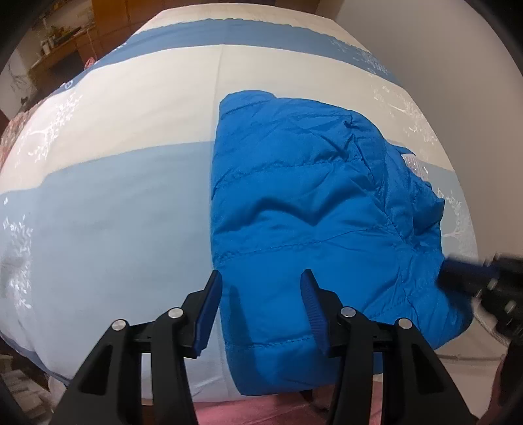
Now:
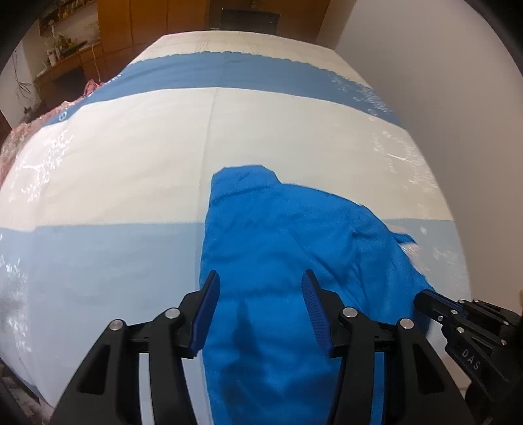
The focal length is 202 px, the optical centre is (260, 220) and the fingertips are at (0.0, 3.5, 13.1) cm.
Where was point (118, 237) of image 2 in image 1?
[130, 163]
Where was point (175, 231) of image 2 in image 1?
[189, 150]
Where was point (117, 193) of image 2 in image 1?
[130, 128]
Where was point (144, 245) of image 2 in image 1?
[158, 166]
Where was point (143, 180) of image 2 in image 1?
[156, 114]
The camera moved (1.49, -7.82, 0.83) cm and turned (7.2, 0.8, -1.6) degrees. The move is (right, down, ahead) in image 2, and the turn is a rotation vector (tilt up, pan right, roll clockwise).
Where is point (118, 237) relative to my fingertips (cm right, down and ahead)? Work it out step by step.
In image 1: (130, 163)
Lens distortion: too large to triangulate
Depth ≈ 22.1 cm
Right of the camera ≈ -19.2 cm
Down from the camera ≈ 2.3 cm
From the fingertips = (right, down, depth) - fingertips = (-19.2, 2.3, 22.1) - (0.0, 3.5, 13.1) = (-19.2, -1.2, 9.0) cm
If I closed now, would that point be between the fingertips? no
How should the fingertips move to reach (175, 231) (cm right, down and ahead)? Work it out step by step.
In image 1: (189, 150)
Lens distortion: too large to triangulate
Depth ≈ 24.1 cm
Right of the camera ≈ -10.8 cm
Down from the camera ≈ 1.4 cm
From the fingertips = (right, down, depth) - fingertips = (-10.8, 1.4, 24.1) - (0.0, 3.5, 13.1) = (-10.8, -2.1, 11.0) cm
If I closed now, would that point be between the fingertips? no
